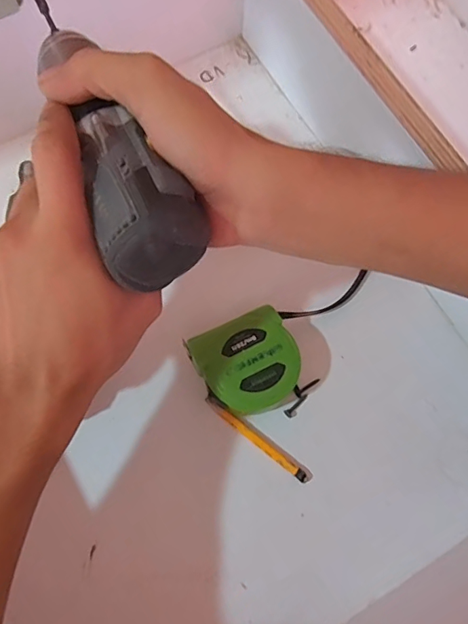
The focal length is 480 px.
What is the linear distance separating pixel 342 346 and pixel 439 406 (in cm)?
9.1

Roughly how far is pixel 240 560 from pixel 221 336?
0.168 meters

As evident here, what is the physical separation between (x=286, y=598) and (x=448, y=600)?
0.119 meters

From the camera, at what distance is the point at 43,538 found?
13.44 inches

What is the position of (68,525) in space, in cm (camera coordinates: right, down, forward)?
(-12.3, 15.8, 34.8)

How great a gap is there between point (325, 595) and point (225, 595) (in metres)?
0.072

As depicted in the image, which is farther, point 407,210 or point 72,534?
point 72,534

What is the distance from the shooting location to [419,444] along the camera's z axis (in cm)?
38.6

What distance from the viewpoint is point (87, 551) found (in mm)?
346

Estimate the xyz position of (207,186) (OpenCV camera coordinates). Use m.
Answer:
(-0.013, -0.061, 0.235)

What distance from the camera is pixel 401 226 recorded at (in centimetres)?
24.5

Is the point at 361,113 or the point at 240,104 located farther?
the point at 240,104

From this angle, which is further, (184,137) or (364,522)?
(364,522)

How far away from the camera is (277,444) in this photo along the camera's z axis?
0.376m

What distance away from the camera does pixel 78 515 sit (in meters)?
0.351

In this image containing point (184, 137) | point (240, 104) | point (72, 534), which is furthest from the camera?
point (240, 104)

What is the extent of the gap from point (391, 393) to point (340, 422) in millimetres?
49

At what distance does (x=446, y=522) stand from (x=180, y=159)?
1.089 feet

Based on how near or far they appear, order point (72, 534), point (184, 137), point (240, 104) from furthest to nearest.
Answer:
point (240, 104)
point (72, 534)
point (184, 137)

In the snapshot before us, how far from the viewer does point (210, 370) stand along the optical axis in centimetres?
34.9

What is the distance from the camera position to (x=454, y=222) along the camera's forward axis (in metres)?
0.248

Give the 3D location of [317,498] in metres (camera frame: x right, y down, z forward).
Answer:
(0.063, 0.143, 0.366)

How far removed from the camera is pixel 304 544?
0.354 meters
